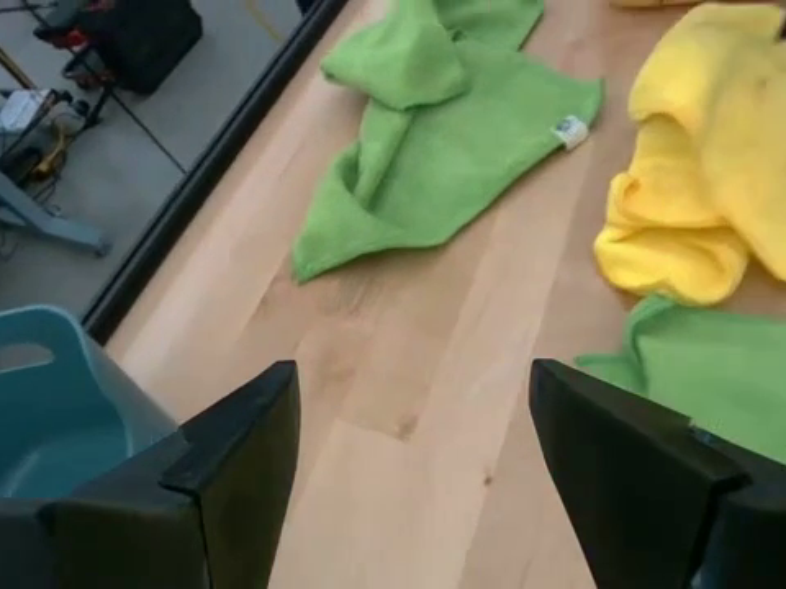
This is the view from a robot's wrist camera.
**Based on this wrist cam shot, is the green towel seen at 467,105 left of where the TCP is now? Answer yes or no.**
no

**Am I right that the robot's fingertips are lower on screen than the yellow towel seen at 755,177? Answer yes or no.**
Yes.

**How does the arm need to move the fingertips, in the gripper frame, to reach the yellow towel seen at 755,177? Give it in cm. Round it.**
I'd say 19 cm right, 2 cm up and 18 cm forward.

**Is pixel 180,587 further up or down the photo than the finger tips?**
Pixel 180,587 is further down in the photo.

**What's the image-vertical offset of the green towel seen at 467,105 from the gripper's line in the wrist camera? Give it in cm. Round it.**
6 cm up relative to the gripper axis.

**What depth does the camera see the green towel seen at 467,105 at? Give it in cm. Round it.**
It's roughly 42 cm from the lens.

